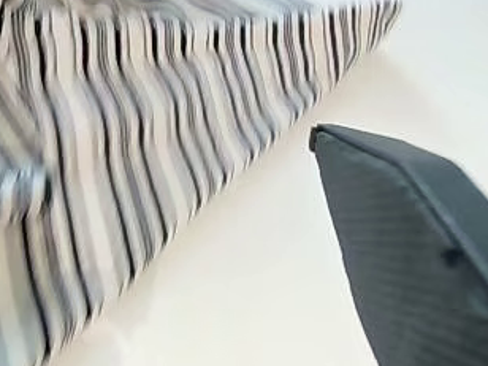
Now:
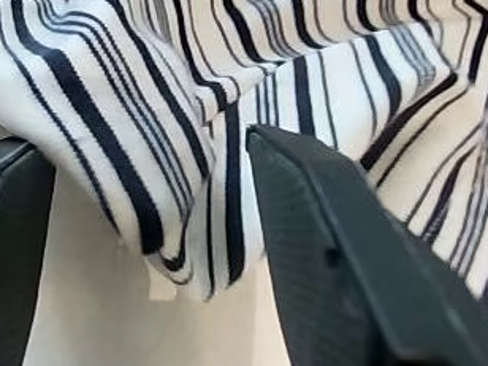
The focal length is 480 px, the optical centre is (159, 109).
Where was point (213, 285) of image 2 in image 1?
moved
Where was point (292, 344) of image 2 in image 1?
on the gripper
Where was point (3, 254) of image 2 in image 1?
on the gripper
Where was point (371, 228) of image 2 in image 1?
on the gripper
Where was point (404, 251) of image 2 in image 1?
on the gripper
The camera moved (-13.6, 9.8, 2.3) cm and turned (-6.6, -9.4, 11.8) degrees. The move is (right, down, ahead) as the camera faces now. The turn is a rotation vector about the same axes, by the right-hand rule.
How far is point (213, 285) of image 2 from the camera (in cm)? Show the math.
In image 1: it moved, so can't triangulate
Depth ≈ 10.9 cm
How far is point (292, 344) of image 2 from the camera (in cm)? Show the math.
In image 1: it moves with the camera, so can't triangulate
Depth ≈ 7.7 cm
